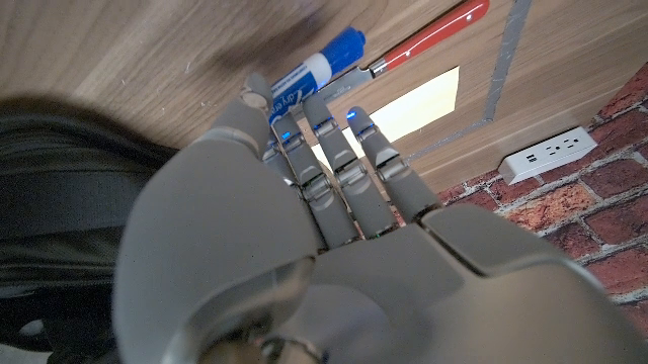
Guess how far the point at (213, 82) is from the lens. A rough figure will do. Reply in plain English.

Close to 19 centimetres.

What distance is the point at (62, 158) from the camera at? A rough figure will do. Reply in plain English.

15 centimetres, roughly.

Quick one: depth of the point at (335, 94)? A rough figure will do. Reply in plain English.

23 centimetres.

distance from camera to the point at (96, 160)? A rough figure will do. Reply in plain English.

It's roughly 17 centimetres from the lens.

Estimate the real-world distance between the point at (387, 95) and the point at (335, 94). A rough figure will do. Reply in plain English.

About 7 centimetres.

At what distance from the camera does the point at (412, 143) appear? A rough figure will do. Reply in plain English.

36 centimetres, roughly.

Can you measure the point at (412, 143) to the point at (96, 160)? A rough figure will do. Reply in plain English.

Just about 37 centimetres.

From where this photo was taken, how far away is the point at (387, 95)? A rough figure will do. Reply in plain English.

Its depth is about 26 centimetres.

